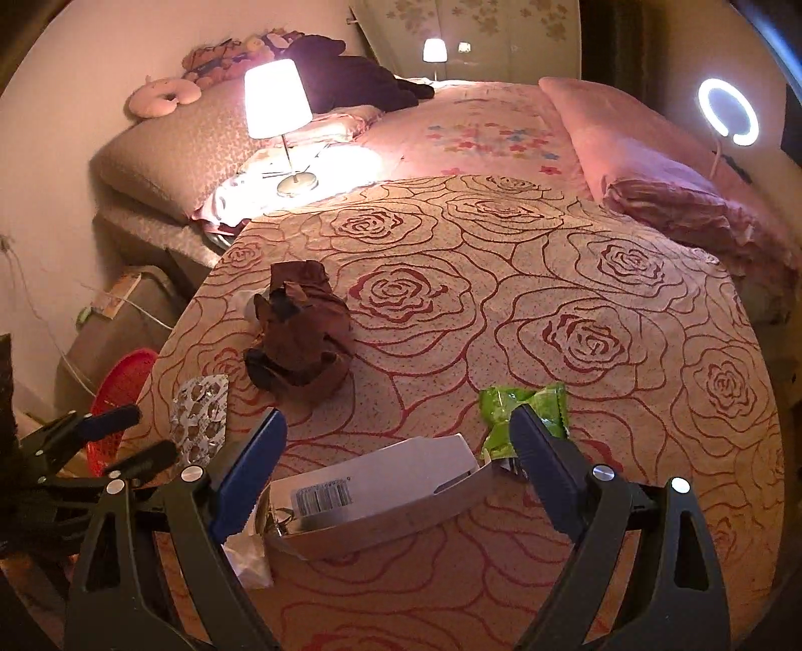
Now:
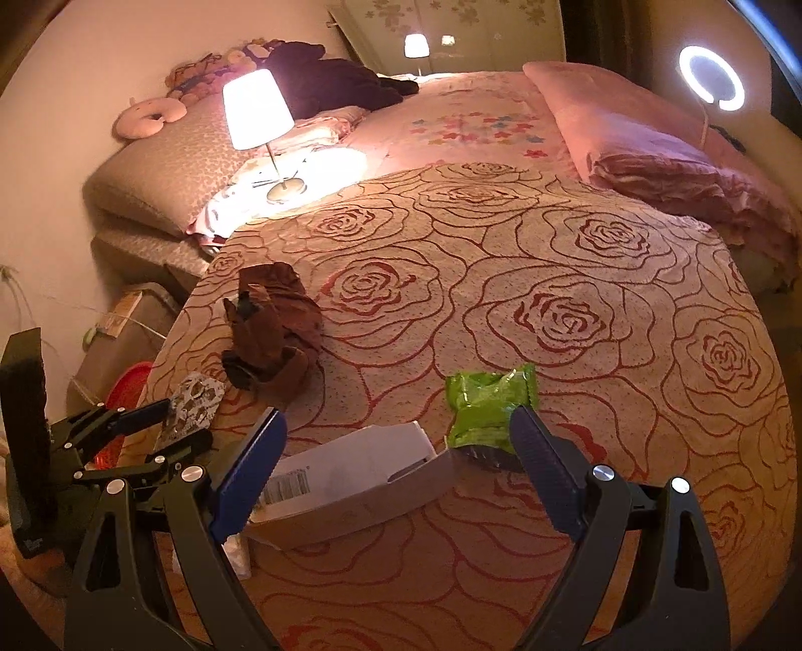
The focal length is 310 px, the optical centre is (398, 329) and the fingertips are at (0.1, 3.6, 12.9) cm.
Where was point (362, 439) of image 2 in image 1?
[408, 451]
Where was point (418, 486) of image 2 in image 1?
[458, 498]
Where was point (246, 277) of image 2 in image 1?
[281, 273]
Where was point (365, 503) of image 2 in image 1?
[407, 514]
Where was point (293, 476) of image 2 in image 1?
[333, 487]
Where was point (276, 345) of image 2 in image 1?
[317, 348]
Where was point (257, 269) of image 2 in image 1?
[291, 266]
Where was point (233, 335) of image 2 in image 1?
[258, 332]
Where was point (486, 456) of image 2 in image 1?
[519, 468]
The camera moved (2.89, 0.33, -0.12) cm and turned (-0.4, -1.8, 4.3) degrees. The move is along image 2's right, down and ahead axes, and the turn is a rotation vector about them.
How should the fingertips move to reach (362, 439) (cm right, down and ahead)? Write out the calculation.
In image 1: (408, 451)
Lens distortion: small
Corrected for the turn = (408, 451) rotated by (0.4, 1.8, -4.3) degrees = (427, 447)
Disparity in x = 427 - 362 = 65 px
Pixels from centre = 427 - 398 = 29 px
Depth = (focal length * move right - pixels from centre * move ahead) / disparity = (310 * 2.89 - 29 * (-0.12)) / 65 = (895.9 - (-3.48)) / 65 = 899.38 / 65 = 13.8 cm
Right of the camera ~ -1.7 cm
Down from the camera ~ 5.1 cm
From the fingertips = (right, down, depth) - fingertips = (-1.7, 5.1, 13.8) - (0.1, 3.6, 12.9) = (-1.8, 1.5, 0.9) cm
Between the fingers? maybe
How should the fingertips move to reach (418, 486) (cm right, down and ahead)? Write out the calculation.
In image 1: (458, 498)
Lens distortion: too large to triangulate
Depth by eye ~ 12.9 cm
Right of the camera ~ 0.9 cm
Down from the camera ~ 7.2 cm
From the fingertips = (right, down, depth) - fingertips = (0.9, 7.2, 12.9) - (0.1, 3.6, 12.9) = (0.8, 3.6, 0.0) cm
Between the fingers? no
